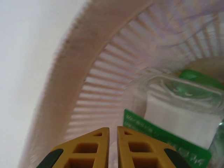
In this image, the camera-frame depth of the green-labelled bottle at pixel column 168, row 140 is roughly 7.9 cm.
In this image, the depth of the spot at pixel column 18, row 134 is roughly 31.3 cm.
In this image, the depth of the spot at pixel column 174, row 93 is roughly 14.0 cm.
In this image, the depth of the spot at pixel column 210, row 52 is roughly 11.3 cm.
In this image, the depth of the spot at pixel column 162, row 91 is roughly 14.6 cm.
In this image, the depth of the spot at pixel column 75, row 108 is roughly 9.3 cm.
